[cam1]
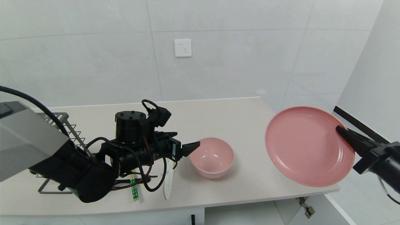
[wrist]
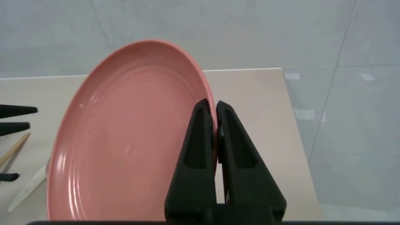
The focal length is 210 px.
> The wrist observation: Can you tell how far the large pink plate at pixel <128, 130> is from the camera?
0.166m
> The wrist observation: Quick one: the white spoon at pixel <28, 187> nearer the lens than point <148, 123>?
No
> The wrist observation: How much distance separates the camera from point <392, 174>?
0.860m
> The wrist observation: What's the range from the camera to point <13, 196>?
0.395m
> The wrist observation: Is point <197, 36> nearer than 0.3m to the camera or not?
No
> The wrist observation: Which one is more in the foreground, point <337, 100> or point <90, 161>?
Point <90, 161>
